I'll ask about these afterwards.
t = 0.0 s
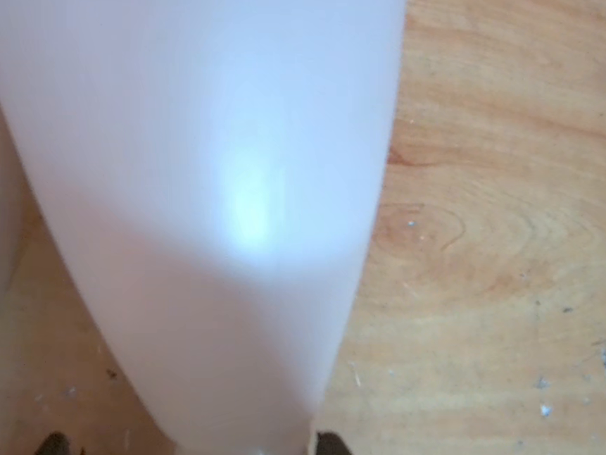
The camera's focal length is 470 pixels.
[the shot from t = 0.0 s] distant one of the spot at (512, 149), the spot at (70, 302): the spot at (512, 149)
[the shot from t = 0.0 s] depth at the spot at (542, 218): 0.173 m
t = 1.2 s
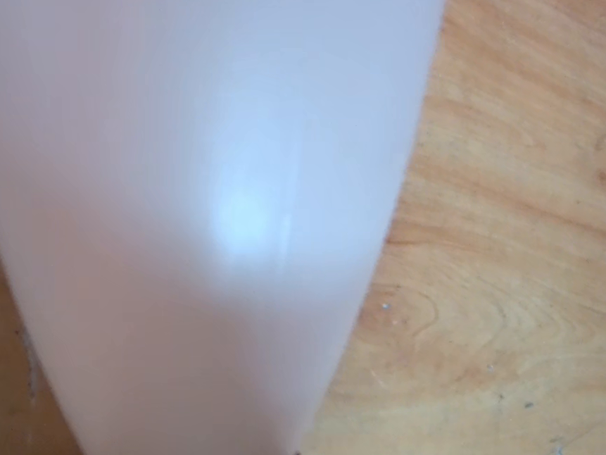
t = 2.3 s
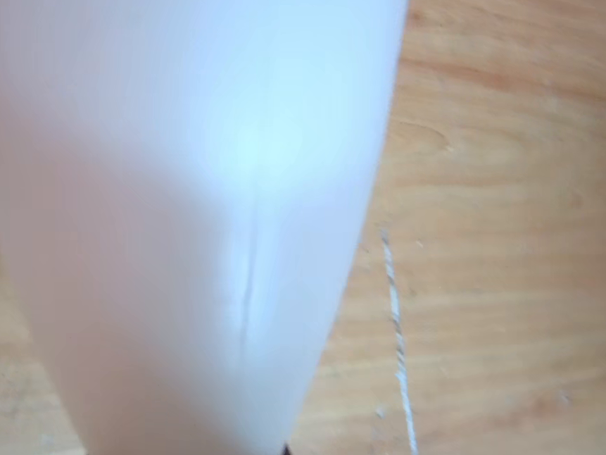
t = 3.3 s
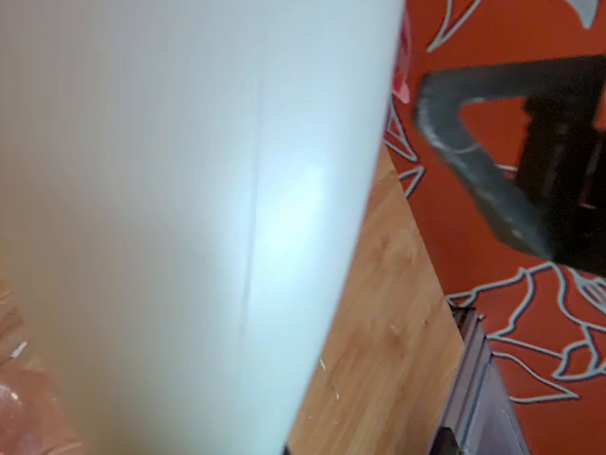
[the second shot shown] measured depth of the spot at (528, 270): 0.173 m
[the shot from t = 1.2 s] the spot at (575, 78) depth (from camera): 0.196 m
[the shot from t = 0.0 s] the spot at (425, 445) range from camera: 0.143 m
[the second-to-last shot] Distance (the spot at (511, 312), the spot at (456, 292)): 0.033 m
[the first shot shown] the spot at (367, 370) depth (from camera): 0.138 m
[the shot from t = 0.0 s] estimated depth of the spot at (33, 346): 0.100 m
